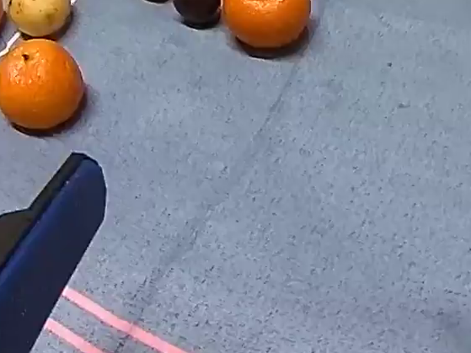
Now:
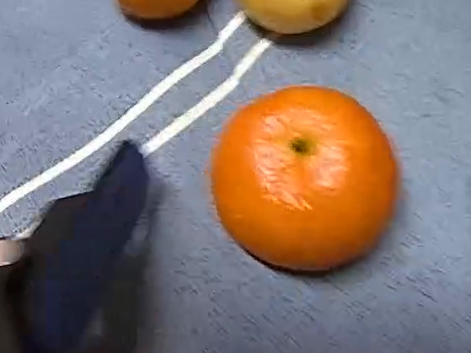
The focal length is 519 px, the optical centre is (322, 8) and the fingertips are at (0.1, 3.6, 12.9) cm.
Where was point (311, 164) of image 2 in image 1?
[32, 64]
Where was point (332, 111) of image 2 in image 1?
[42, 46]
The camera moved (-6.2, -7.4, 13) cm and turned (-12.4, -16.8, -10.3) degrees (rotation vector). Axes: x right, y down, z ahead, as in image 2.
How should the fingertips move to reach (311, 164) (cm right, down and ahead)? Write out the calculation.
In image 1: (32, 64)
Lens distortion: noticeable, but triangulation still works here
Without the rotation = (32, 64) rotated by (12.4, 16.8, 10.3) degrees = (211, -84)
Disparity in y = -84 - 164 = -248 px
Pixels from centre = -84 - 8 = -92 px
Depth = (focal length * move down - pixels from centre * move ahead) / disparity = (519 * (-7.4) - (-92) * 13) / (-248) = (-3840.6 - (-1196)) / (-248) = -2644.6 / (-248) = 10.7 cm
Right of the camera = (x - centre x) * depth / focal length = (311 - 322) * 10.7 / 519 = -0.2 cm
Down from the camera = (y - centre y) * depth / focal length = (164 - 8) * 10.7 / 519 = 3.2 cm
Offset = (right, down, depth) - fingertips = (-0.2, 3.2, 10.7) - (0.1, 3.6, 12.9) = (-0.3, -0.4, -2.2) cm
Is that point where the fingertips would close? yes
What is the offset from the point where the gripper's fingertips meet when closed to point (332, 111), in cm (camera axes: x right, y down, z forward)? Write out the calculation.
In image 1: (42, 46)
Lens distortion: noticeable, but triangulation still works here
Without the rotation = (42, 46) rotated by (12.4, 16.8, 10.3) degrees = (221, -99)
Disparity in y = -99 - 111 = -210 px
Pixels from centre = -99 - 8 = -107 px
Depth = (focal length * move down - pixels from centre * move ahead) / disparity = (519 * (-7.4) - (-107) * 13) / (-210) = (-3840.6 - (-1391)) / (-210) = -2449.6 / (-210) = 11.7 cm
Right of the camera = (x - centre x) * depth / focal length = (332 - 322) * 11.7 / 519 = 0.2 cm
Down from the camera = (y - centre y) * depth / focal length = (111 - 8) * 11.7 / 519 = 2.3 cm
Offset = (right, down, depth) - fingertips = (0.2, 2.3, 11.7) - (0.1, 3.6, 12.9) = (0.1, -1.3, -1.2) cm
Is that point where the fingertips would close? maybe
